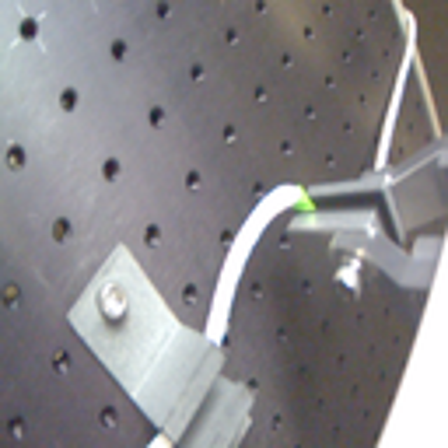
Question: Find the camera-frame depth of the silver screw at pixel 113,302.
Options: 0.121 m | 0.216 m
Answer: 0.121 m

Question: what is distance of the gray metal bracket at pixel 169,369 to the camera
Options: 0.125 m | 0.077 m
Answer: 0.125 m

